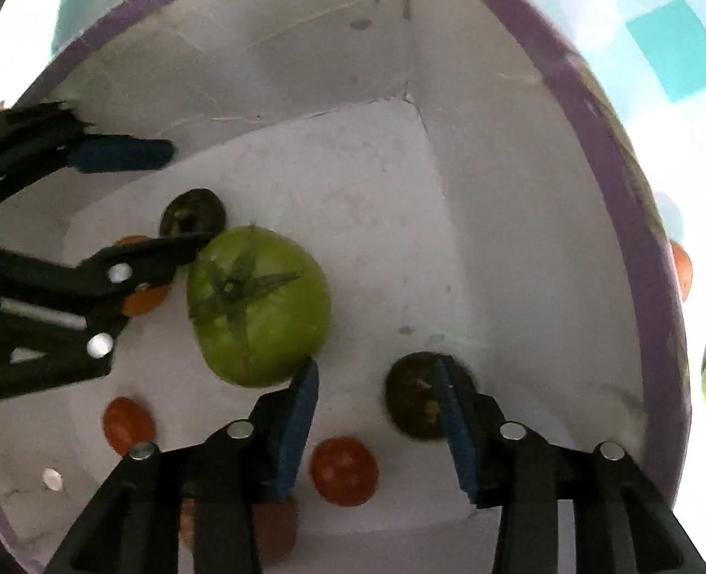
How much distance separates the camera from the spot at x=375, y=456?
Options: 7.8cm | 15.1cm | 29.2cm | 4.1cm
15.1cm
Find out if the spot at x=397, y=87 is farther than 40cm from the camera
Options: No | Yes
No
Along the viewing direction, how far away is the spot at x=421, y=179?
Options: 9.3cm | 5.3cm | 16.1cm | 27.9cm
16.1cm
